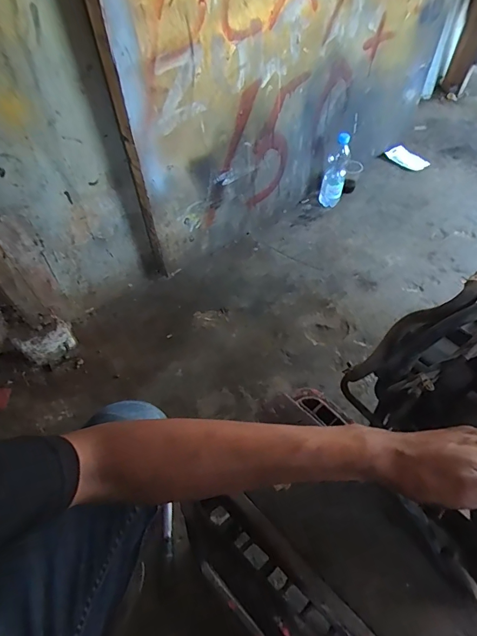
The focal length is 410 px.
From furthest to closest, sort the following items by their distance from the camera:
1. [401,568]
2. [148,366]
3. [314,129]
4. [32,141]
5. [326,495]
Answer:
[314,129], [148,366], [32,141], [326,495], [401,568]

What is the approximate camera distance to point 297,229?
4.421 ft

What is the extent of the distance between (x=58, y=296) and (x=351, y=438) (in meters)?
0.852

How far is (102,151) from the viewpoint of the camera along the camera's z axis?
899 millimetres

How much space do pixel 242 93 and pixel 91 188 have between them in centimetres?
40.8

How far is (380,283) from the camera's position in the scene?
1.195 m

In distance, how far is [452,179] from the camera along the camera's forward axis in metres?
1.509

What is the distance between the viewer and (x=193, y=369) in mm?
1019

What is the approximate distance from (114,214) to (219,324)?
1.265 feet

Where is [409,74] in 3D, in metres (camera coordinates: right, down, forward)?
(0.570, -0.810, 1.374)

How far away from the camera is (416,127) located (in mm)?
1690

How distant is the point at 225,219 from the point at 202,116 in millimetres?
332

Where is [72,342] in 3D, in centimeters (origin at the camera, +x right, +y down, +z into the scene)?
(-41.4, 6.1, 102.7)

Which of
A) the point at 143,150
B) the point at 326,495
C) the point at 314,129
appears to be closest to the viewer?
the point at 326,495

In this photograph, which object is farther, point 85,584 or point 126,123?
point 126,123

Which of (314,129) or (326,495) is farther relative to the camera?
(314,129)

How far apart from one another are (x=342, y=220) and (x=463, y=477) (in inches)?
46.06

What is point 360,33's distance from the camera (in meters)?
1.125

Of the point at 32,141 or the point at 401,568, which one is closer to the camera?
the point at 401,568

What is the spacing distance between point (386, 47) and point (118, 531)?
1.432 meters

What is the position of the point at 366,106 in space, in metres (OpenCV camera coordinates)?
(0.425, -0.700, 1.364)

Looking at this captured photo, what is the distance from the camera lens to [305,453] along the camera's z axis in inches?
14.13

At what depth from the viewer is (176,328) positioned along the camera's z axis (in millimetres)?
1109
